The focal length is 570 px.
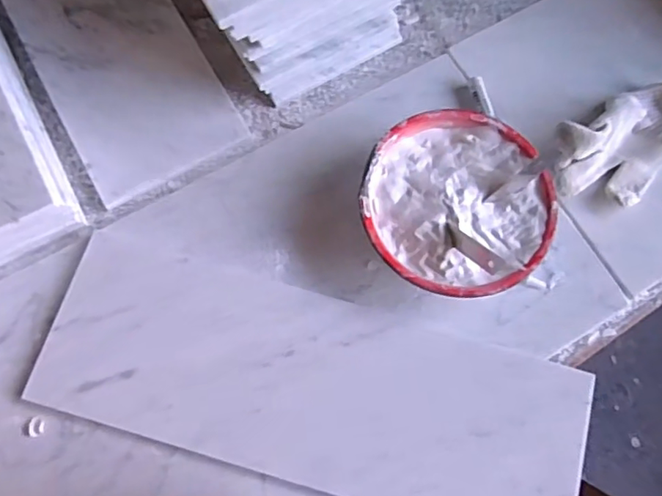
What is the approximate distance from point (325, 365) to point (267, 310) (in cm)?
7.0

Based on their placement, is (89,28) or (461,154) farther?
(89,28)

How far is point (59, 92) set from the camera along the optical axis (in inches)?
22.13

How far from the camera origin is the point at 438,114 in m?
0.510

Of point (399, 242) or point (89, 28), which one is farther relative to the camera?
point (89, 28)

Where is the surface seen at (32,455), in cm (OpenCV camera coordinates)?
(-24.1, 16.7, 47.2)

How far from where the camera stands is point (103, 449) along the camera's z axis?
0.472m

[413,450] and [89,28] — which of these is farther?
[89,28]

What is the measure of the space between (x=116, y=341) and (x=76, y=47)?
306 millimetres

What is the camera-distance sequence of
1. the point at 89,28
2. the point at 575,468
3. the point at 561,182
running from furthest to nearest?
the point at 89,28 → the point at 561,182 → the point at 575,468

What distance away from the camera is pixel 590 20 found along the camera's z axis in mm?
604

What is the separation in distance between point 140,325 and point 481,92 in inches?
15.25

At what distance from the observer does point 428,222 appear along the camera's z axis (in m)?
0.487

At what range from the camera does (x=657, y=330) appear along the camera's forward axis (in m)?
1.228

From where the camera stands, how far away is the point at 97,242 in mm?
516

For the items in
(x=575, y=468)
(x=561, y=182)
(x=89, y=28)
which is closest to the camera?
(x=575, y=468)

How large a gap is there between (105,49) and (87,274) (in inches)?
9.29

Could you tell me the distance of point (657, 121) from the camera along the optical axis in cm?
54.4

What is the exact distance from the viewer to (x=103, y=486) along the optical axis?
0.468m

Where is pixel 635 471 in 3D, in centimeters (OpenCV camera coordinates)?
(63.9, 46.7, 119.1)

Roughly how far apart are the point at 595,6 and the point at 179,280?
52.9 cm

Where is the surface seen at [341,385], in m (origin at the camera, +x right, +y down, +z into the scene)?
(0.009, 0.115, 0.483)

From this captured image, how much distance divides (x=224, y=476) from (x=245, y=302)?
0.460 ft
